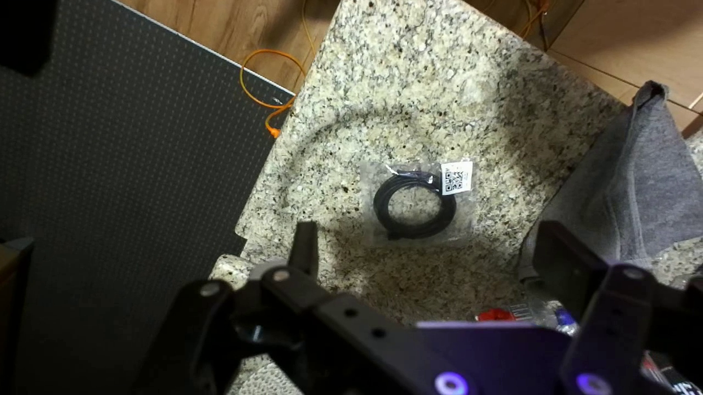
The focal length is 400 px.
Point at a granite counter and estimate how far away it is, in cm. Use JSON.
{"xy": [406, 72], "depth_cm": 57.1}
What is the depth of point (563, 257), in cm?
14.0
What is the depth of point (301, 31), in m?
1.365
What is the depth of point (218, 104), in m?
1.504
